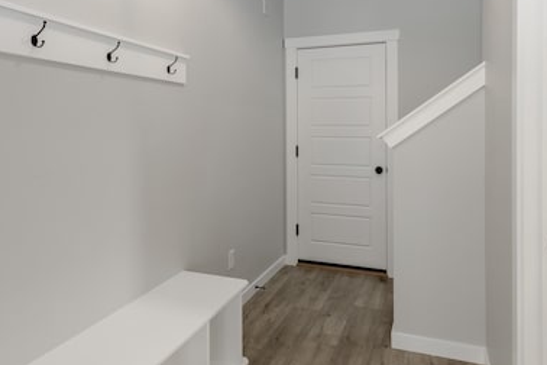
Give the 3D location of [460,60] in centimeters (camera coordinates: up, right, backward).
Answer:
(98, 148, -340)

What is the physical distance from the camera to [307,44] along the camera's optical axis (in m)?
3.75

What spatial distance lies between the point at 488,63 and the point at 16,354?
2.41 metres

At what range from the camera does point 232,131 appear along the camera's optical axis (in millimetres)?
2860

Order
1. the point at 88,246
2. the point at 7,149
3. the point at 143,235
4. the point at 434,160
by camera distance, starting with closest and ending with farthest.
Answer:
the point at 7,149, the point at 88,246, the point at 143,235, the point at 434,160

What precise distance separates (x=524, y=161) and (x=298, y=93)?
2557 mm

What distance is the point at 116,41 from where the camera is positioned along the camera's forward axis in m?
1.70

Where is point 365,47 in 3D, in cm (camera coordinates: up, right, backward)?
(118, 79, -363)

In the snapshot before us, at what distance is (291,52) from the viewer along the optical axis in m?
3.81

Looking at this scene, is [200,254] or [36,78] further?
[200,254]

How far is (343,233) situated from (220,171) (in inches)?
62.7

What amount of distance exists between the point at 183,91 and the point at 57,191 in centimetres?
96

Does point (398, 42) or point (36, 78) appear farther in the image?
point (398, 42)

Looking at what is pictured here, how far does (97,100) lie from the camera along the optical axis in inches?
64.9

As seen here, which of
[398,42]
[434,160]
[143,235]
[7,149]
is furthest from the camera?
[398,42]

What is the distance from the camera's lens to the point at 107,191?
174 centimetres

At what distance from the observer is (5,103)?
128 centimetres

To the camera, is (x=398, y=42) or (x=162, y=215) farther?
(x=398, y=42)

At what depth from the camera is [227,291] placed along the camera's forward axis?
207 centimetres

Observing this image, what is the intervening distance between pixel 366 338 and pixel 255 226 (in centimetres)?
110

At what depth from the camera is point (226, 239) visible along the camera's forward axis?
9.23ft

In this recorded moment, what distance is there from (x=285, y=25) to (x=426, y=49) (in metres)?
1.24

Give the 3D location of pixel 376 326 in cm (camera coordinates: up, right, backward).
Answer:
(-90, 65, -282)
